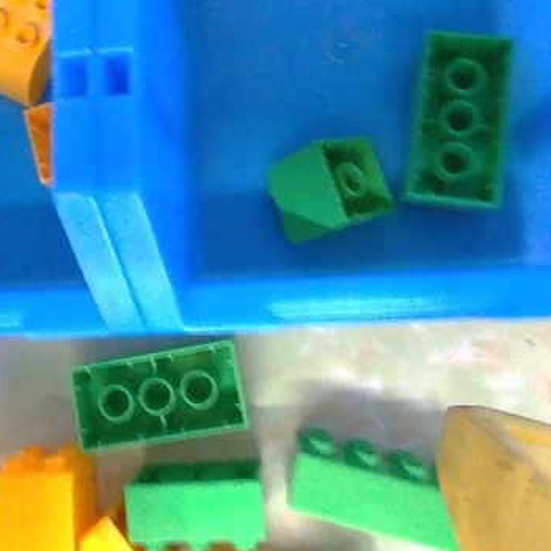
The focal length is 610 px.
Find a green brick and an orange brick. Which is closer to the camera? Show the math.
Green brick: pixel (175, 394), depth ≈ 22.8 cm
Orange brick: pixel (11, 44), depth ≈ 25.7 cm
Depths: 22.8 < 25.7
Answer: green brick
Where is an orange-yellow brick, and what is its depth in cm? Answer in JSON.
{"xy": [43, 496], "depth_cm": 21.8}
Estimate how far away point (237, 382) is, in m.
0.223
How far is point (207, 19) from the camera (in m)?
0.267
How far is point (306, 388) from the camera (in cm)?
24.2
